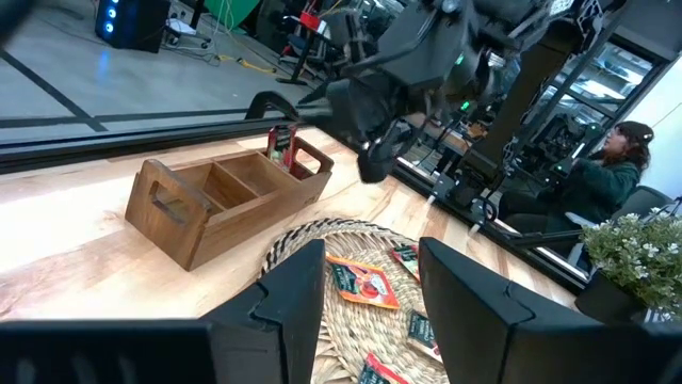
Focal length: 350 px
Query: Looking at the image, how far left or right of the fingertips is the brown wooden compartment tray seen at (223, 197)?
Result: Left by 13.4cm
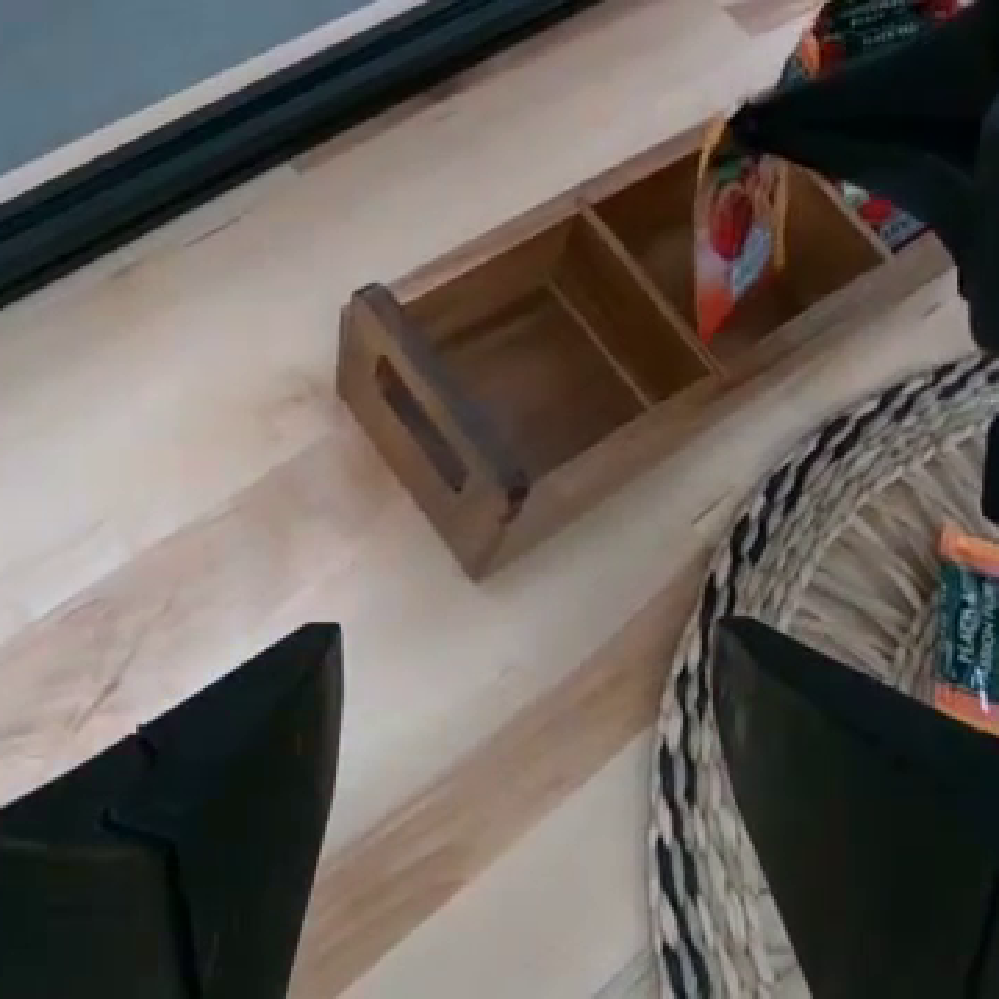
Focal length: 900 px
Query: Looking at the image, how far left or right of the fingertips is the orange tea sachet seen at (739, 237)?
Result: Right by 7.3cm
